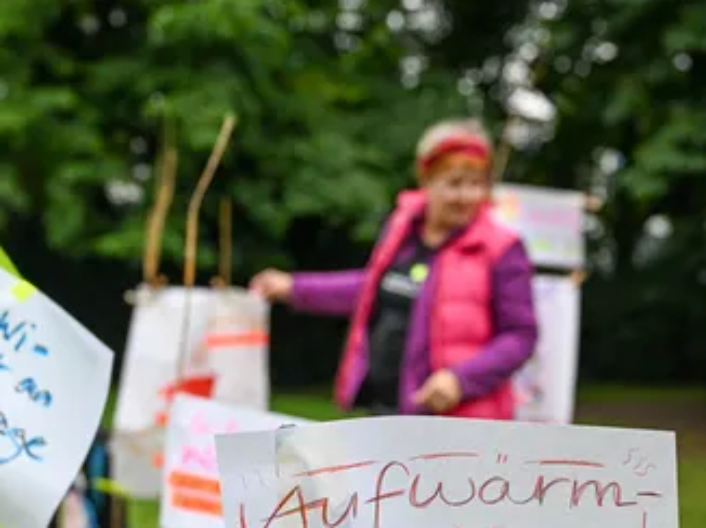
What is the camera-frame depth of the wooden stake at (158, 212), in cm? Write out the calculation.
Edges: (173, 118), (148, 284)
Real size parallel to the image plane ≈ 34.4 cm
Size in pixels = √((173 − 148)² + (284 − 118)²) = 168 px
Focal length ≈ 1450 px
Distance from the camera = focal length × real size / size in pixels = 1450 × 34.4 / 168 = 296.9 cm
